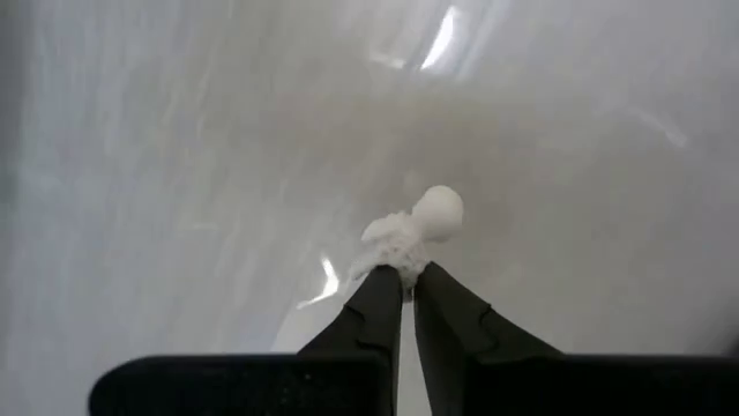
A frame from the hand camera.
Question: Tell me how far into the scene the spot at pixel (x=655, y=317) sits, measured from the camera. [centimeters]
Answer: The depth is 16.7 cm.

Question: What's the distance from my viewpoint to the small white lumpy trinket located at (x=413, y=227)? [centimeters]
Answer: 10.2 cm, roughly.

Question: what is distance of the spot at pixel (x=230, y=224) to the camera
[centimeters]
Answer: I'd estimate 11.9 cm.

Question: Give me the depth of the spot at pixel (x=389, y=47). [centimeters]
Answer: Looks like 10.4 cm.

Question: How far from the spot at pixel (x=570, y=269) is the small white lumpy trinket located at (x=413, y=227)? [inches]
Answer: Roughly 3.3 in.

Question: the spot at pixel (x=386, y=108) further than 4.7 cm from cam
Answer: Yes.

